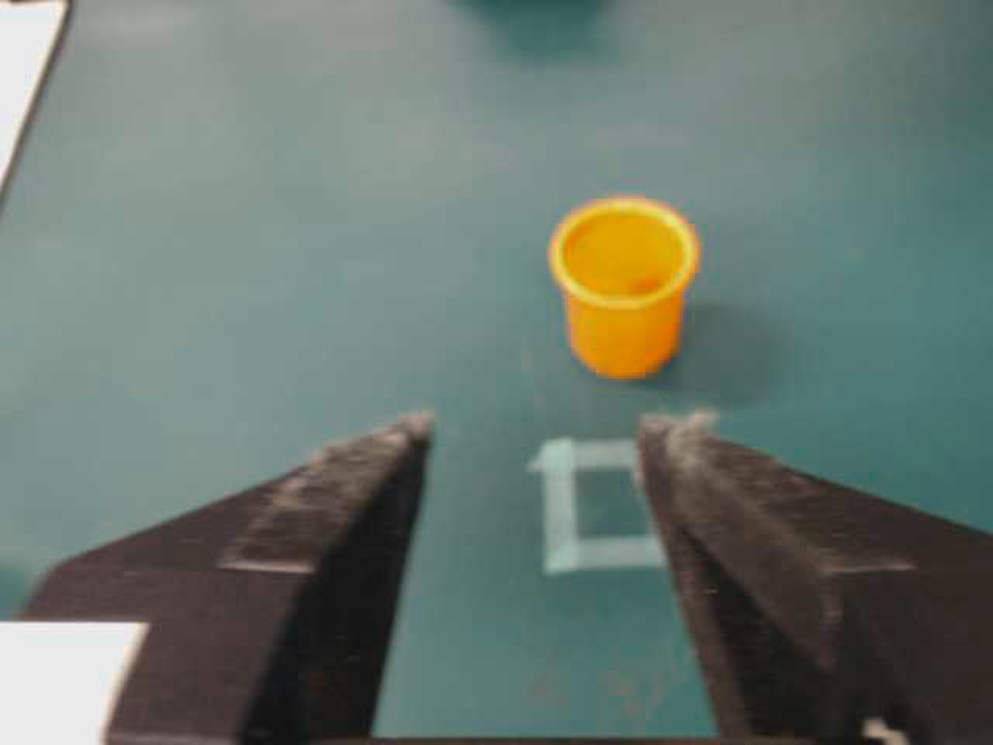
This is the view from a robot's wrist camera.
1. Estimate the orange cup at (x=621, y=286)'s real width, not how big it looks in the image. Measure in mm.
Roughly 56 mm.
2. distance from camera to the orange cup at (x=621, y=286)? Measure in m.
I'd estimate 0.447 m.
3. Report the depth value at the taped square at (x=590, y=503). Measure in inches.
The taped square at (x=590, y=503) sits about 16.1 in away.
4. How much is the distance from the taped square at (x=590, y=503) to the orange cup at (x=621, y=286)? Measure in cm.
Roughly 10.2 cm.
